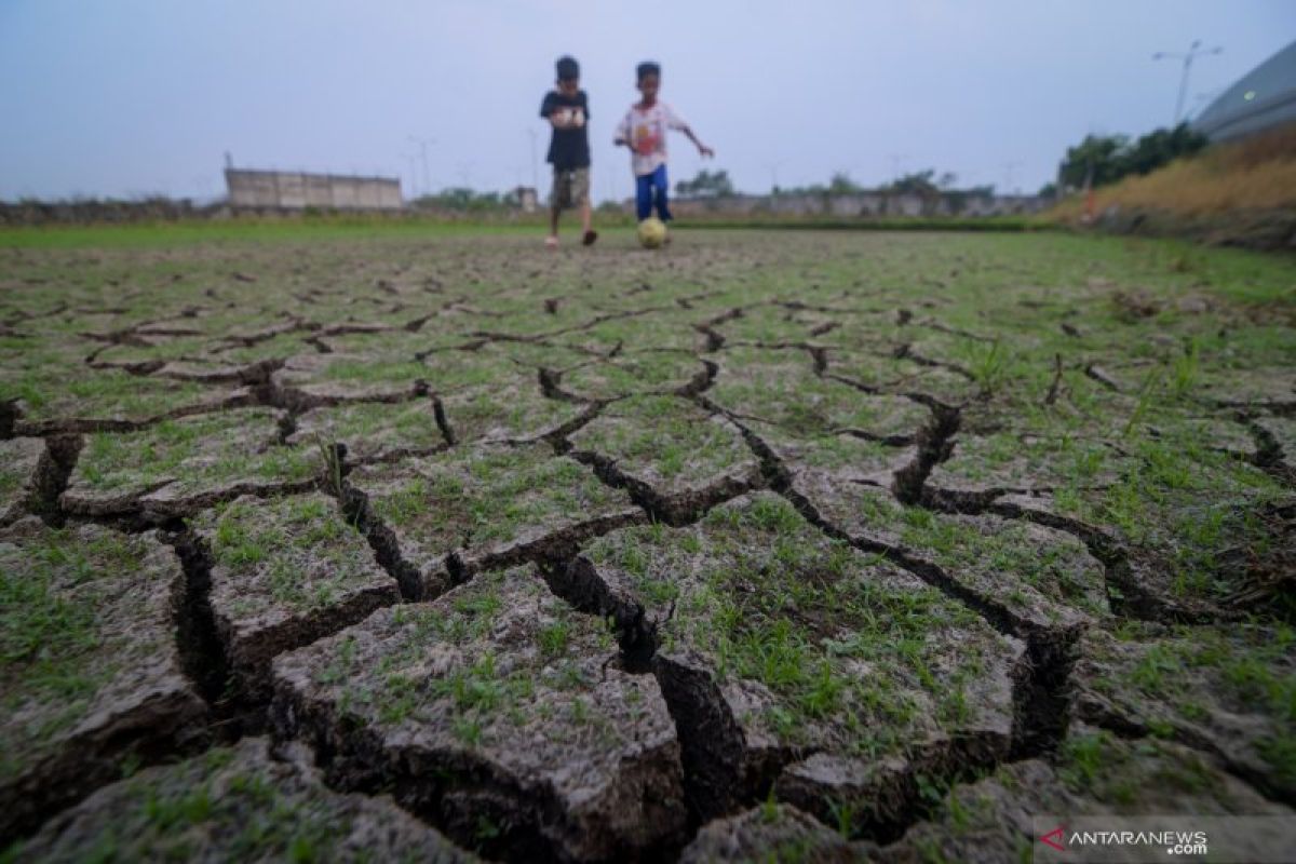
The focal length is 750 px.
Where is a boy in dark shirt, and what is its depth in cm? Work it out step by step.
Pixel: (569, 149)
Opposite edges: (556, 246), (566, 57)
Size in the image = √((566 - 556)² + (246 - 57)²) = 189 px
Physical size ≈ 121.9 cm
Distance from the camera = focal length × physical size / size in the image = 750 × 121.9 / 189 = 483.7 cm
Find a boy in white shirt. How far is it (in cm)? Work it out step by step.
Pixel: (652, 143)
Opposite edges: (649, 63), (659, 218)
Size in the image = √((659 - 649)² + (218 - 63)²) = 155 px
Physical size ≈ 97.5 cm
Distance from the camera = focal length × physical size / size in the image = 750 × 97.5 / 155 = 471.8 cm
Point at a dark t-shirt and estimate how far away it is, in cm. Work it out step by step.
Pixel: (568, 137)
Opposite edges: (565, 96), (571, 167)
Size in the image = √((571 - 565)² + (167 - 96)²) = 71 px
Physical size ≈ 46.1 cm
Distance from the camera = focal length × physical size / size in the image = 750 × 46.1 / 71 = 487.0 cm
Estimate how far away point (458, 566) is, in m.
1.458
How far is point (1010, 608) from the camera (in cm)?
138.7
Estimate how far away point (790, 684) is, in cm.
130.7
